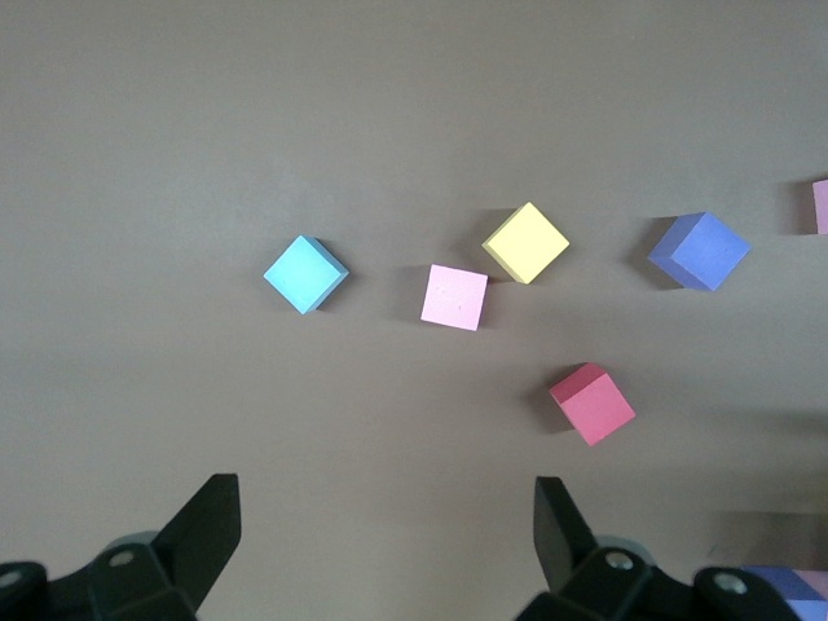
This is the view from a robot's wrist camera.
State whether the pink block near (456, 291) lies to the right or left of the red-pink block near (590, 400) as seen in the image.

Left.

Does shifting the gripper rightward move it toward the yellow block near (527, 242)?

Yes.

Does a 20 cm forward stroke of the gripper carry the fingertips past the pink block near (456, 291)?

No.

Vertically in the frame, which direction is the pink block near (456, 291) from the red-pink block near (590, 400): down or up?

Up.

